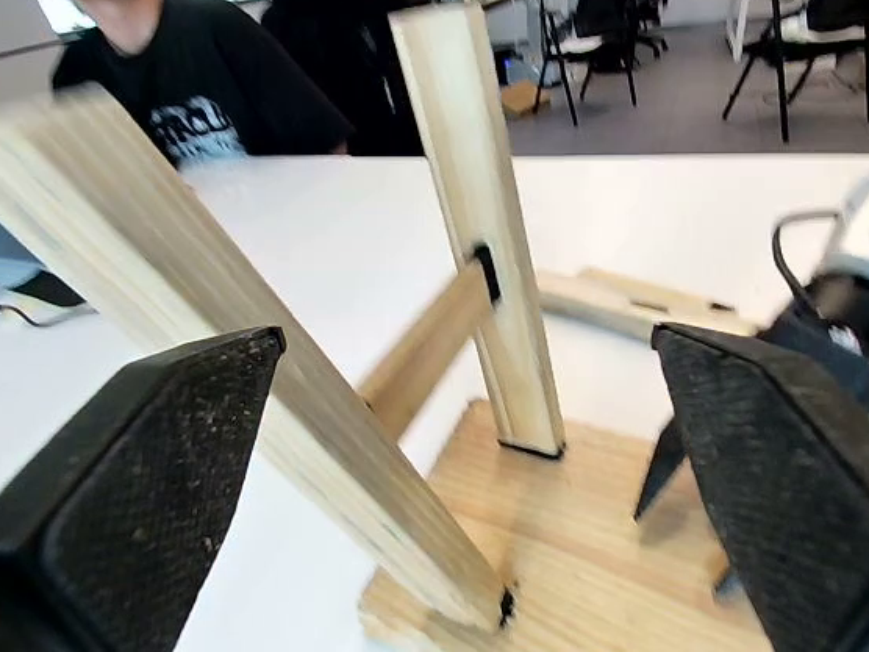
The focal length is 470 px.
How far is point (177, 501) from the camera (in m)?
0.07
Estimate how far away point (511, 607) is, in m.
0.22
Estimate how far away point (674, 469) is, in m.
0.23
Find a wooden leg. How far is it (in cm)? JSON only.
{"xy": [444, 49], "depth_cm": 16.8}
